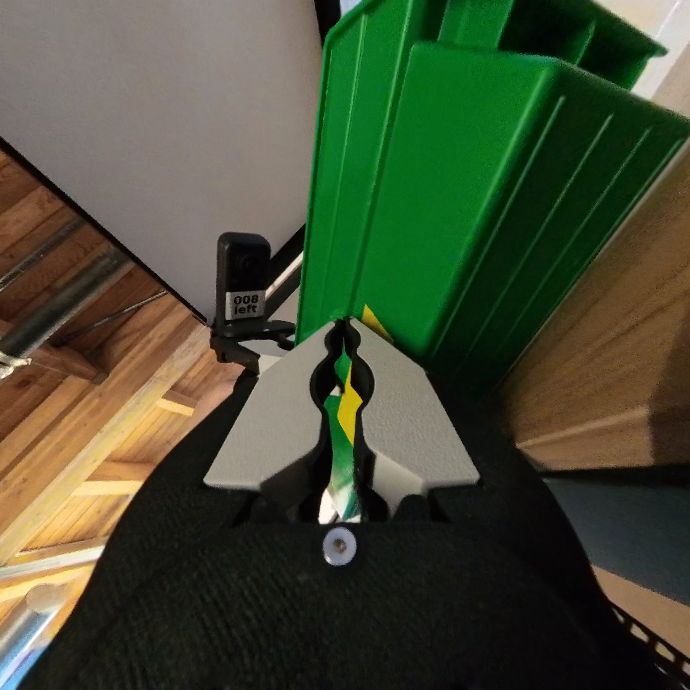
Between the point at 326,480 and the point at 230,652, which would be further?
the point at 326,480

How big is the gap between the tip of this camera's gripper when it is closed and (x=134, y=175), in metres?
0.53

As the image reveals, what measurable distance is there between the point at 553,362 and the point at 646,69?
0.52 m

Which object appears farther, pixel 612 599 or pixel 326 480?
pixel 612 599

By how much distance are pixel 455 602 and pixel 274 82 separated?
780 mm

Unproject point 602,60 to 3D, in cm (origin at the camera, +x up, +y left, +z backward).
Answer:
(9.2, -8.3, -9.3)

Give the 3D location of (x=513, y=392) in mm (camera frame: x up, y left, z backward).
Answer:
(-21, -73, -126)

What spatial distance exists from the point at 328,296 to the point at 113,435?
250.9 cm

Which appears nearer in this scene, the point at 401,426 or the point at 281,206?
the point at 401,426

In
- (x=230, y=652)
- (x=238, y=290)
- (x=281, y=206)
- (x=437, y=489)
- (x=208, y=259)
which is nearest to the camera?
(x=230, y=652)

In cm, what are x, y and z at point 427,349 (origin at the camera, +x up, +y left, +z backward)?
(-0.2, -3.2, -11.1)

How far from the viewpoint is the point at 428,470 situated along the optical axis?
67 mm

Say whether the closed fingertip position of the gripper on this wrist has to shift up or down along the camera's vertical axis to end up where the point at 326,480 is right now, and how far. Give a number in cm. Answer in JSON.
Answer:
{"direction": "down", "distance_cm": 5.1}

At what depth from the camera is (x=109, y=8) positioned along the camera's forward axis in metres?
0.36

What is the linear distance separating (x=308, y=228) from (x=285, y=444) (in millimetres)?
123

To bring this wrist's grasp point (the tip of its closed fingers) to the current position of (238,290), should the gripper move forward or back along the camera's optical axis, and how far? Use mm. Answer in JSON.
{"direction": "forward", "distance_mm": 118}

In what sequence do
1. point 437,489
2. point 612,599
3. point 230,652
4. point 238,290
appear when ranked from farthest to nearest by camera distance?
point 612,599, point 238,290, point 437,489, point 230,652

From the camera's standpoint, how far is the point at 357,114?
109 millimetres

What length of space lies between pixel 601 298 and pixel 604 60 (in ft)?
0.26

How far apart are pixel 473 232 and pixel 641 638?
663mm

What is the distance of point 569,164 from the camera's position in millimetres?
78

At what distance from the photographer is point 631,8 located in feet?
1.09

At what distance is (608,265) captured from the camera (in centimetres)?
9.5

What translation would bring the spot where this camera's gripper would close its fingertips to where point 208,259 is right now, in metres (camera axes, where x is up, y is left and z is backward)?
(0.179, 0.303, -0.496)

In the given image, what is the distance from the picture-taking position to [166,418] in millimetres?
3095

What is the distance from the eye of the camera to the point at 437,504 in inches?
2.38

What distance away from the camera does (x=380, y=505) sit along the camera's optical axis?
0.389 feet
